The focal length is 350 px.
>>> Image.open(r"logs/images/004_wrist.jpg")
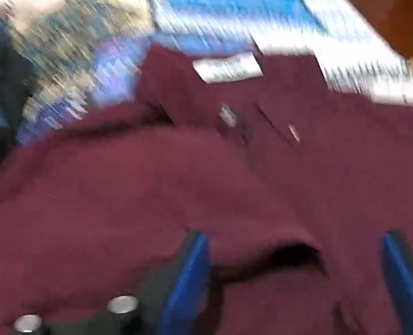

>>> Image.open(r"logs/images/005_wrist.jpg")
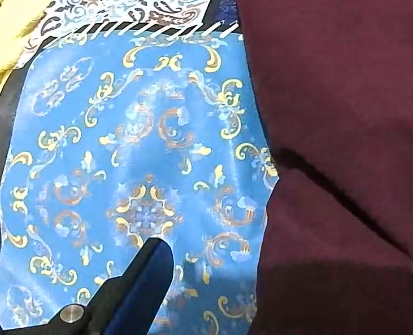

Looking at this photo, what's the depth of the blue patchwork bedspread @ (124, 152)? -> About 16.3 centimetres
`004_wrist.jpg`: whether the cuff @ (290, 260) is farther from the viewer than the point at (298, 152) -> No
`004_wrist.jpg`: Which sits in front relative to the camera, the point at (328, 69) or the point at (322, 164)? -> The point at (322, 164)
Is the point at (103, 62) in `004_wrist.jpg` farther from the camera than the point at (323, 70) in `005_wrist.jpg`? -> Yes
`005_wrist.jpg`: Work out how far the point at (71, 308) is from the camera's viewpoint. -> About 8.1 centimetres
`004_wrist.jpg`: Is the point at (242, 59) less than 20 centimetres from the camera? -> No
